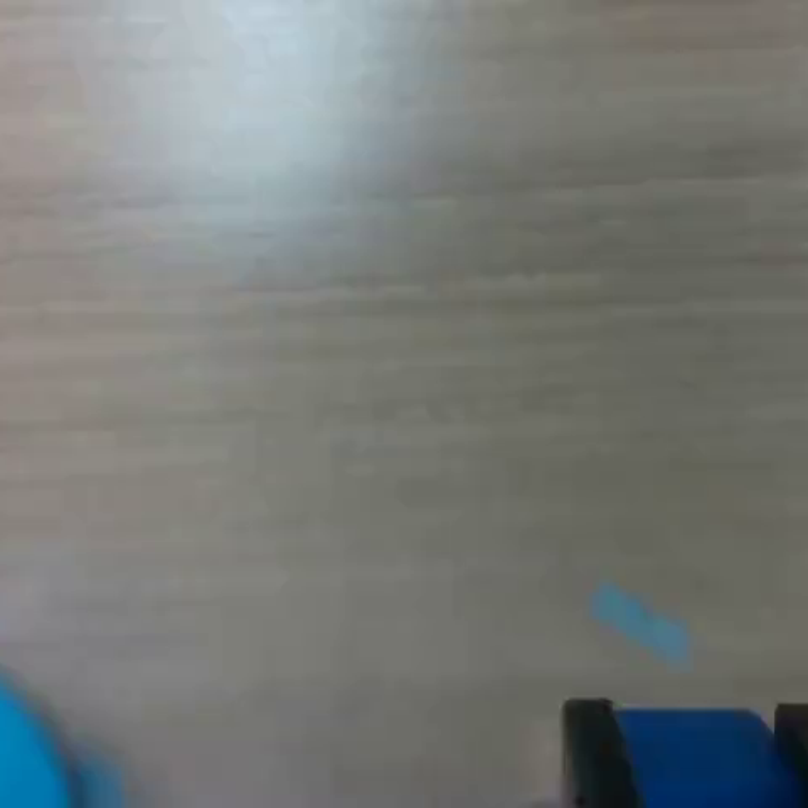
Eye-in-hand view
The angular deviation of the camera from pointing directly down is 12 degrees.
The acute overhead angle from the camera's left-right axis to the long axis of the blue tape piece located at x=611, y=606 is 29 degrees.
